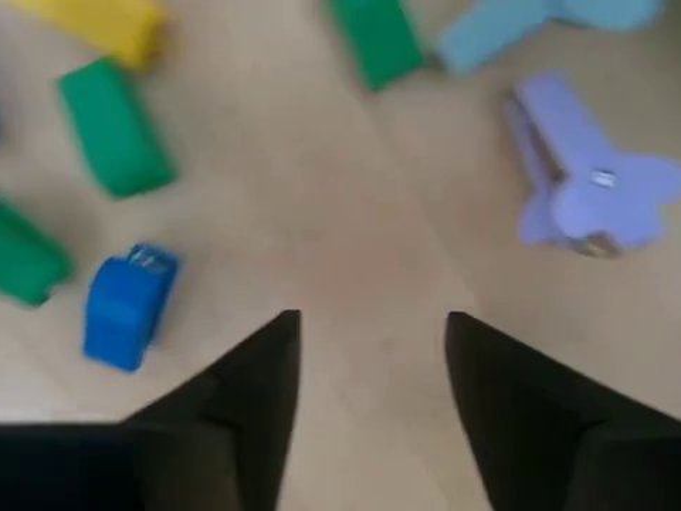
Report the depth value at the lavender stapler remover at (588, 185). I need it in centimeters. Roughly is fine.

Its depth is about 12 centimeters.

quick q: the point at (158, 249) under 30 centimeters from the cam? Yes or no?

yes

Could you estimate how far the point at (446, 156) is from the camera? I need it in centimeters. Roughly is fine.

15 centimeters or so.

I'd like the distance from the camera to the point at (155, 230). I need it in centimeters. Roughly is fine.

The depth is 15 centimeters.

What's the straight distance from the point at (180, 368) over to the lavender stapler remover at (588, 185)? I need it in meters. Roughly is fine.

The distance is about 0.14 meters.

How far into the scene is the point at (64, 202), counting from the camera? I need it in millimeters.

I'd estimate 148 millimeters.

